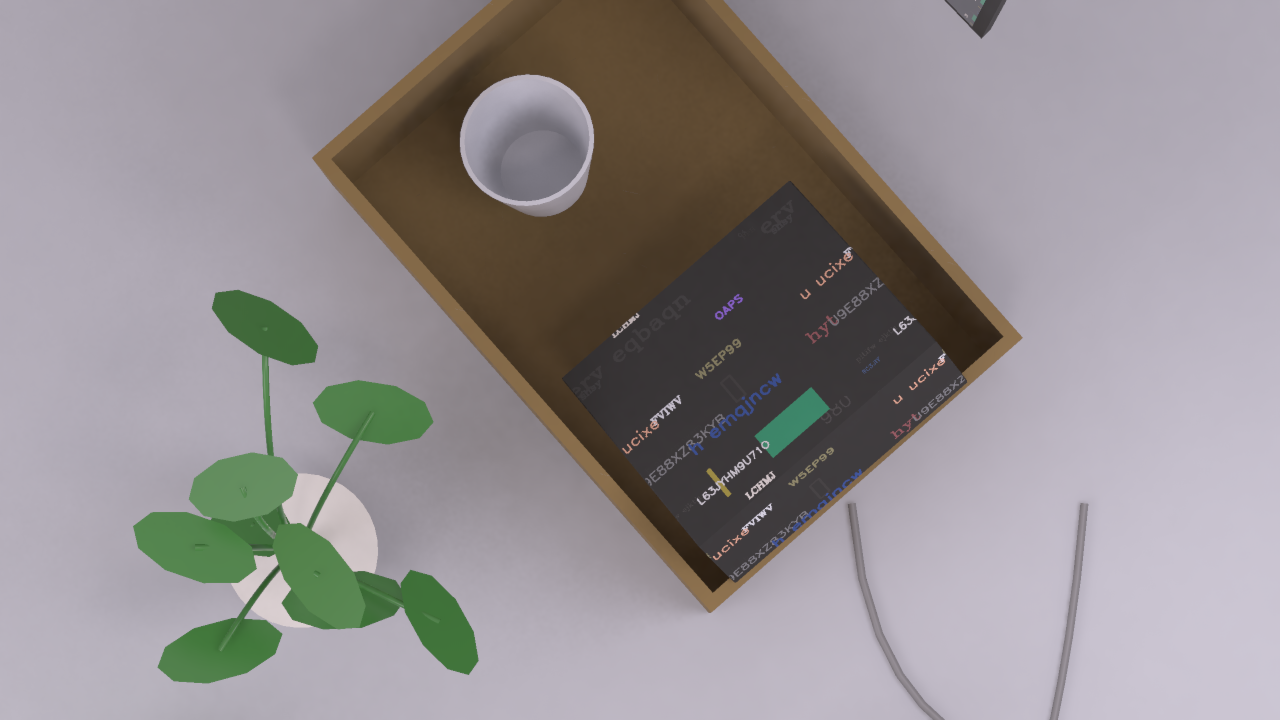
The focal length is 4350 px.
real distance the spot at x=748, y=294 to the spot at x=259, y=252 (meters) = 0.36
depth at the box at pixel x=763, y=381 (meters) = 2.70
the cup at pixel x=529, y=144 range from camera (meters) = 2.86
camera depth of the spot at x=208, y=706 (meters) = 2.88
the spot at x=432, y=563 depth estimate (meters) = 2.89
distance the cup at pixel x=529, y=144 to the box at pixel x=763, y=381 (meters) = 0.27
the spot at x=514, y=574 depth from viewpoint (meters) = 2.89
